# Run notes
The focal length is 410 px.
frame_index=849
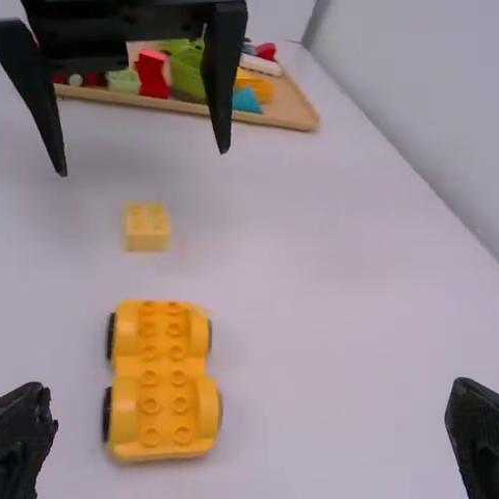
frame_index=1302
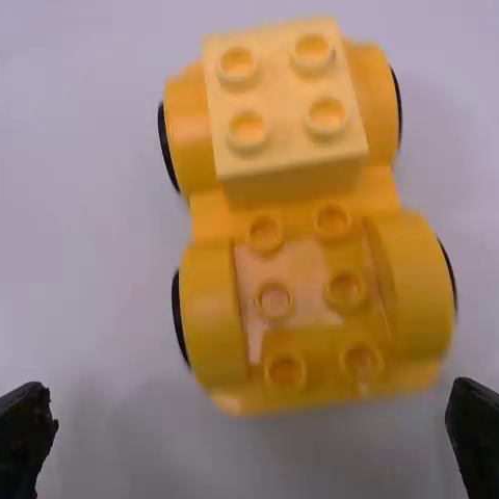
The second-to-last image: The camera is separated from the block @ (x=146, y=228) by 12.1 inches.
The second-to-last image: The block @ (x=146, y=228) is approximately 1.3 inches in width.
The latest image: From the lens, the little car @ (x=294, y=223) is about 3.8 inches away.
